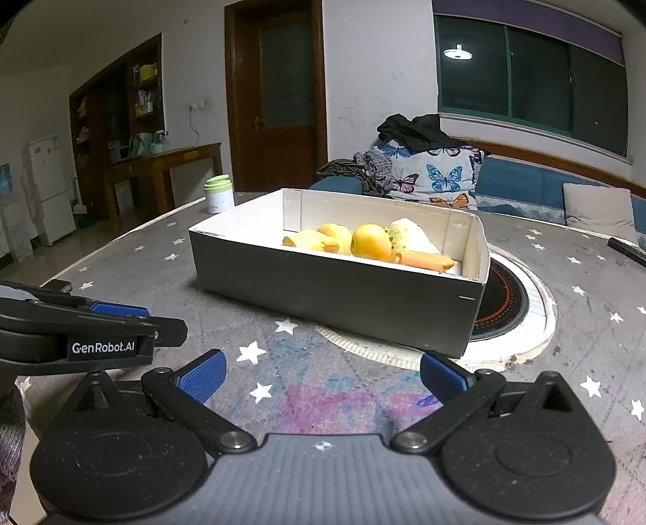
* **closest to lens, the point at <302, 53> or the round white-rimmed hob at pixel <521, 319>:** the round white-rimmed hob at pixel <521, 319>
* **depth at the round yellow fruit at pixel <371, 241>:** 27 cm
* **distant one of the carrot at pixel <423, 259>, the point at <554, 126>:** the point at <554, 126>
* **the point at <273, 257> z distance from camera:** 25 cm
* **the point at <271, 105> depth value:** 226 cm
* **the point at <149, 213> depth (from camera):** 316 cm
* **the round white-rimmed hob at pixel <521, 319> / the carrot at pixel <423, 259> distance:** 14 cm
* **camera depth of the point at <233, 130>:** 224 cm
